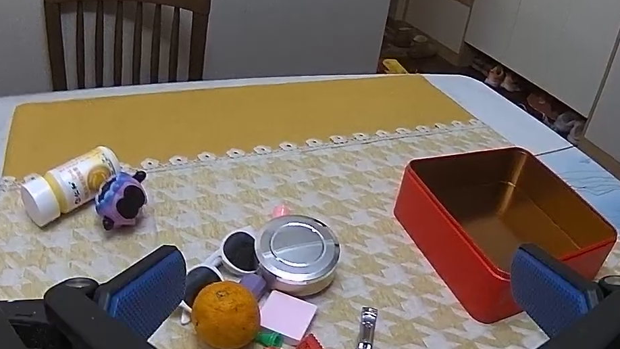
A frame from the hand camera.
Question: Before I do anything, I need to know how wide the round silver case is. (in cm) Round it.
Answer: 7

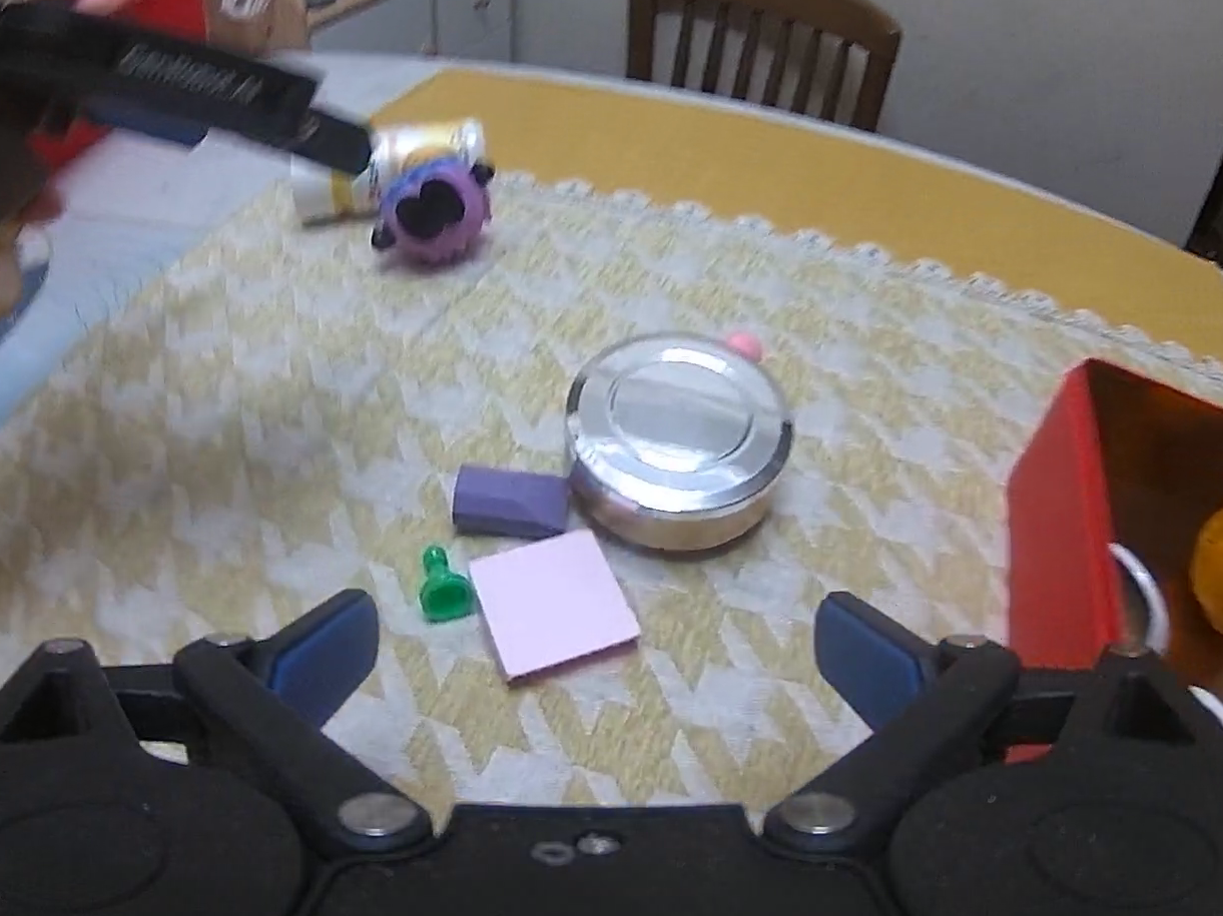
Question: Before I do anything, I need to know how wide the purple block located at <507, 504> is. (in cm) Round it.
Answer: 2

